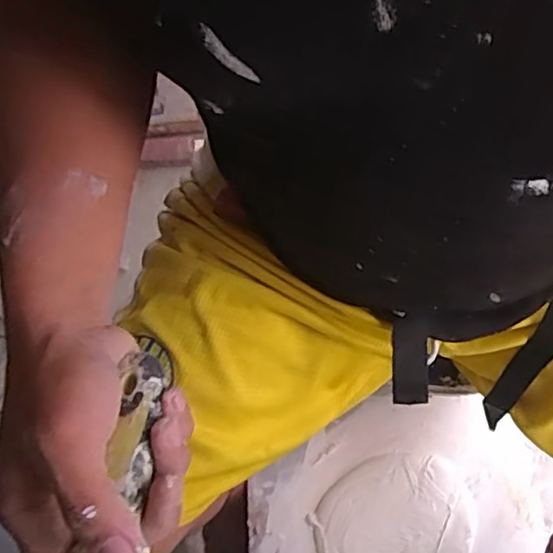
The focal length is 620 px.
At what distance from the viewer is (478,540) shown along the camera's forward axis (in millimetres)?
808

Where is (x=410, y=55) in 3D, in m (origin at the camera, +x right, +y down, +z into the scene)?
(0.048, -0.078, 0.216)

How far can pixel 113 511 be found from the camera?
0.280m

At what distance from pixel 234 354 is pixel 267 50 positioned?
0.292m

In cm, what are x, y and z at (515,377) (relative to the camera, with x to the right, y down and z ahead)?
(19.9, 8.4, 48.8)

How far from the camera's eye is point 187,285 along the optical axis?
493 mm

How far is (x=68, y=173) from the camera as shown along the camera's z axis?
0.354 m

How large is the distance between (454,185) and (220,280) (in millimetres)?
236

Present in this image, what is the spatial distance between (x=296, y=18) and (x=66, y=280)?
0.620 feet

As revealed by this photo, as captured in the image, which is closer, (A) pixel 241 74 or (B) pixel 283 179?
(A) pixel 241 74

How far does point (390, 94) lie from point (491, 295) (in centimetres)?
20.0

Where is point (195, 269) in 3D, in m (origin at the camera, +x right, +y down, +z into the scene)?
(-0.059, -0.005, 0.494)

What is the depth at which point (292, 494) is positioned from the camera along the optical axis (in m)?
0.829

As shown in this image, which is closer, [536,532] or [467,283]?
[467,283]

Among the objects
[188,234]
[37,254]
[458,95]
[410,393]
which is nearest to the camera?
[458,95]

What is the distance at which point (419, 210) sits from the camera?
0.315m

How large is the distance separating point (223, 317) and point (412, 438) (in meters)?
0.468

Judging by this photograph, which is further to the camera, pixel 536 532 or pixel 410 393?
pixel 536 532

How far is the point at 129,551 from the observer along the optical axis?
27.8 cm

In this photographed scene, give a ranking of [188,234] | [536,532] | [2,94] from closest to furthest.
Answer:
[2,94] < [188,234] < [536,532]

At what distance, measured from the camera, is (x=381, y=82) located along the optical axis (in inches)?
9.20

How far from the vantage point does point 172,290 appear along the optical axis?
1.632 feet

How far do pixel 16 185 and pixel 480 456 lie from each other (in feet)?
2.337
